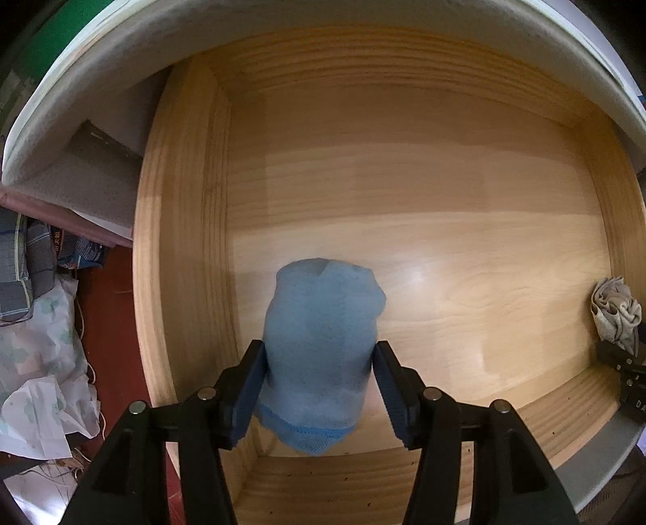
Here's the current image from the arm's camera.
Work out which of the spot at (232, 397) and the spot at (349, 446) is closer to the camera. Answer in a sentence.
That's the spot at (232, 397).
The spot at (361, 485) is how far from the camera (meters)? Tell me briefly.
About 0.098 meters.
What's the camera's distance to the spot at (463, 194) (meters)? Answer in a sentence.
I'd estimate 0.134 meters.
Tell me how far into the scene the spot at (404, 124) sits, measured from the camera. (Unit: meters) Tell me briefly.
Close to 0.135 meters.
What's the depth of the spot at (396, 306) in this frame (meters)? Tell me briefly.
Around 0.133 meters.
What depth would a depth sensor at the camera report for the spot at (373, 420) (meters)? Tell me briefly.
Approximately 0.130 meters.
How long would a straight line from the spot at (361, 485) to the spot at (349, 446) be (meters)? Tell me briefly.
Around 0.032 meters.
